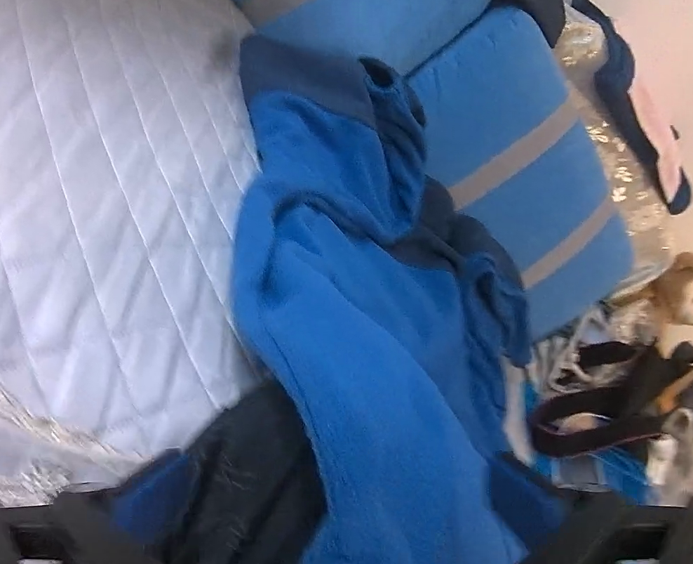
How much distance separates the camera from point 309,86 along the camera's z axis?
45.7cm

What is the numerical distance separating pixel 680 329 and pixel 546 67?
1.076 m

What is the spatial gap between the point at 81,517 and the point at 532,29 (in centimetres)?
72.7

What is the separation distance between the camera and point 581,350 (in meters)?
0.882

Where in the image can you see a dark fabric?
(233, 489)

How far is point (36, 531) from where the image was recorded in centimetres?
7.2

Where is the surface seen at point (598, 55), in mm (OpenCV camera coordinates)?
(401, -374, 707)

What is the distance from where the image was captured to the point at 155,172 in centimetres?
29.3

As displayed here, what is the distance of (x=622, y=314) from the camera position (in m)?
0.897

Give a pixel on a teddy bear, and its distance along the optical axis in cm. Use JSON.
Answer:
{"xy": [682, 292], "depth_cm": 105.1}

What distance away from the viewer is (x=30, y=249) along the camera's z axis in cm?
19.6

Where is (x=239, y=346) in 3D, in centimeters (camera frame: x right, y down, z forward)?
(-6.1, 3.6, 28.9)

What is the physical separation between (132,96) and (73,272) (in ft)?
0.493

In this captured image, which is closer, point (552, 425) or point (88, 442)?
point (88, 442)

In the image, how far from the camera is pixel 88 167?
24.3cm

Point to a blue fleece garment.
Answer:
[367, 327]

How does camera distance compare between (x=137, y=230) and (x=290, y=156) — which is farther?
(x=290, y=156)

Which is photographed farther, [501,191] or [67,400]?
[501,191]

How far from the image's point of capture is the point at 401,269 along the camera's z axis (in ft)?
1.740

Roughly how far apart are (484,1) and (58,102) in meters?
0.561
